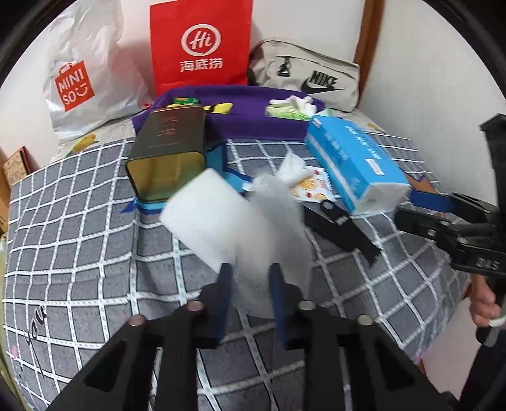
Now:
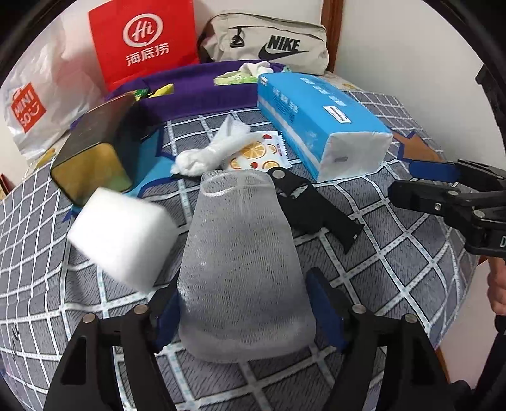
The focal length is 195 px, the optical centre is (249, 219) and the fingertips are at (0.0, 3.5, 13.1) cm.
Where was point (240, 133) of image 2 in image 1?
[299, 167]
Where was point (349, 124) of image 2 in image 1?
[383, 176]
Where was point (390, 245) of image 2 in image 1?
[398, 266]
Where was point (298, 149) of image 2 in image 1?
[340, 187]
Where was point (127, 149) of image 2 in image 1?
[205, 160]
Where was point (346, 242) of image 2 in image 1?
[370, 260]
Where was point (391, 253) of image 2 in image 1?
[399, 272]
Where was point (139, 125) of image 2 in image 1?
[205, 137]
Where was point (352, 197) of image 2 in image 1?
[376, 229]
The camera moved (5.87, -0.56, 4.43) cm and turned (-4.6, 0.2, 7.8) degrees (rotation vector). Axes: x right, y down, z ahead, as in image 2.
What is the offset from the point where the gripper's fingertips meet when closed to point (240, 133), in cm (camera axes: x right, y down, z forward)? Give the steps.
In image 1: (299, 167)
Lens distortion: small
Without the rotation = (299, 167) rotated by (4.6, -0.2, -7.8) degrees = (291, 143)
Disparity in x = 291 - 240 = 51 px
Pixels from centre = 291 - 249 = 42 px
Depth = (focal length × move right - pixels from centre × move ahead) / disparity = (195 × 5.87 - 42 × 4.43) / 51 = (1144.65 - 186.06) / 51 = 958.59 / 51 = 18.8 cm
Right of the camera ≈ -0.9 cm
Down from the camera ≈ -8.9 cm
Offset = (right, down, depth) - fingertips = (-0.9, -8.9, 18.8) - (0.0, 3.5, 13.1) = (-0.9, -12.4, 5.7) cm
Between the fingers? no
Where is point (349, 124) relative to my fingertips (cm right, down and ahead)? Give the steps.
In image 1: (383, 176)
Lens distortion: too large to triangulate
Estimated depth ≈ 12.7 cm
Right of the camera ≈ 8.0 cm
Down from the camera ≈ -7.6 cm
Offset = (right, down, depth) - fingertips = (8.0, -7.6, 12.7) - (0.0, 3.5, 13.1) = (8.0, -11.1, -0.4) cm
Between the fingers? no
